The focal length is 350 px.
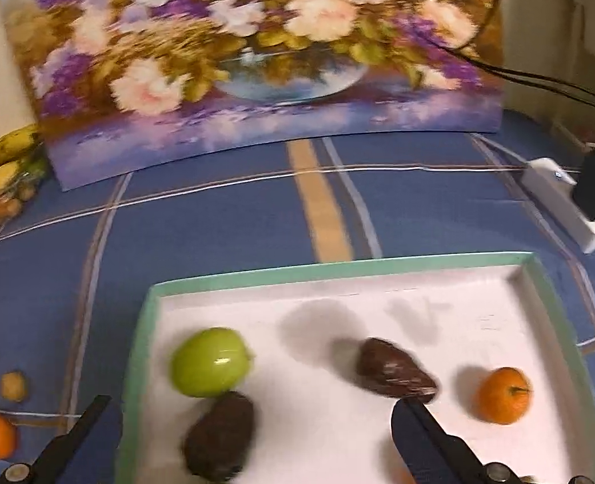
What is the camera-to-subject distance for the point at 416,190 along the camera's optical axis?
0.325 metres

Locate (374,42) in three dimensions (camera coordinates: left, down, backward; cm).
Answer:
(-9.2, -22.7, -34.5)

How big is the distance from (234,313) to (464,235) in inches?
8.00

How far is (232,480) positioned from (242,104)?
1.167 ft

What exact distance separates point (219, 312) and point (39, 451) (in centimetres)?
17.4

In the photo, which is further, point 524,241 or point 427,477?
point 524,241

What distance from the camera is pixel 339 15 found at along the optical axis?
1.064ft

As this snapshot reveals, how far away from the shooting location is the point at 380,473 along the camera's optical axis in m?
0.161

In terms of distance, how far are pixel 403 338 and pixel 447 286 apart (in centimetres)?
5.9

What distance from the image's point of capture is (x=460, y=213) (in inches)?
11.92

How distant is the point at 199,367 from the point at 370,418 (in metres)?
0.105

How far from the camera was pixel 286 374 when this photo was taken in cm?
20.7

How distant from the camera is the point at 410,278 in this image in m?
0.243

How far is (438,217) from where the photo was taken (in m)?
0.297

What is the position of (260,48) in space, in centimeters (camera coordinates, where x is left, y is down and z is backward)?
(3.2, -21.0, -33.7)

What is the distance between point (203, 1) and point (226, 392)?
1.200ft

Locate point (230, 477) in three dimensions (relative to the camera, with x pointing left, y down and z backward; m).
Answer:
(0.032, 0.119, -0.146)

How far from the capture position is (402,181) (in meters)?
0.335

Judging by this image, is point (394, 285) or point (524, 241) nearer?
point (394, 285)

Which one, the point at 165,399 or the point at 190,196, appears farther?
the point at 190,196

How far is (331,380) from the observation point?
0.203 meters

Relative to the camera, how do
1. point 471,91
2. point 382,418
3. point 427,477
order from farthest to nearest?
1. point 471,91
2. point 382,418
3. point 427,477

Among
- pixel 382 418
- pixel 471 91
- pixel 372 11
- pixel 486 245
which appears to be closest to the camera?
pixel 382 418
